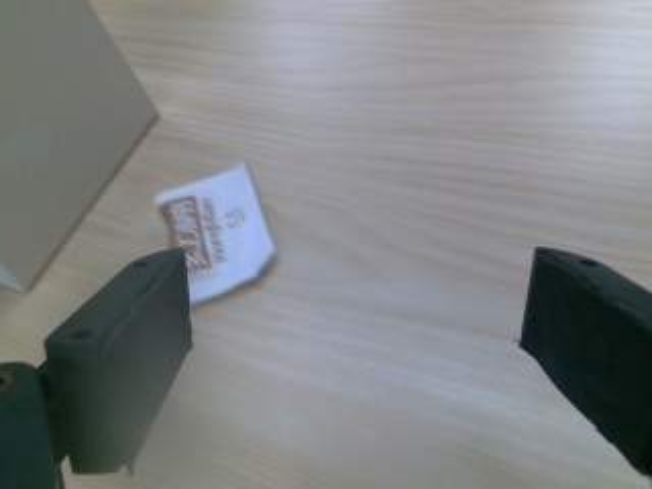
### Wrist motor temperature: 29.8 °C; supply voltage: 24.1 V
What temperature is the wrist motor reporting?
The wrist motor is reporting 29.8 °C.

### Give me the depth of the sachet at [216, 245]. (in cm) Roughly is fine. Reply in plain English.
It's about 21 centimetres away.

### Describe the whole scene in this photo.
A small white packet with brown printing lies on a light wood-grain surface. Two dark gripper fingers reach in from the left and right edges, with the packet next to the left one. Part of a plain greyish box-like object fills the upper left corner.

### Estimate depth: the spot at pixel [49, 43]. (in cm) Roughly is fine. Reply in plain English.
The depth is 19 centimetres.

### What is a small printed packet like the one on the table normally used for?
Holding a single small portion

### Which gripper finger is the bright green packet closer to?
The left one, but the packet is white

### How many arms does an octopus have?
An octopus has eight arms.

